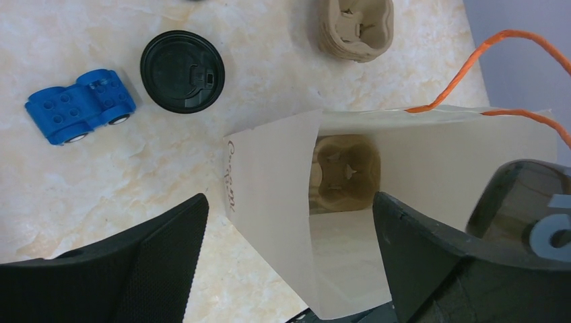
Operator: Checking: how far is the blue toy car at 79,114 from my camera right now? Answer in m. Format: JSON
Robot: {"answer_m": 0.306}
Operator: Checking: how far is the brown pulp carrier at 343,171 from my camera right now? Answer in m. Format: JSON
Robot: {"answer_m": 0.444}
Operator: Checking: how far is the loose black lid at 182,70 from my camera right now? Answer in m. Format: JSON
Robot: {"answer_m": 0.340}
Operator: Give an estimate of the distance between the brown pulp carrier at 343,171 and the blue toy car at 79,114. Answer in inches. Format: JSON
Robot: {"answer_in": 13.4}
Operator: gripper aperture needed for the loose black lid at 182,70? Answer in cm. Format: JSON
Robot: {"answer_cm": 9.3}
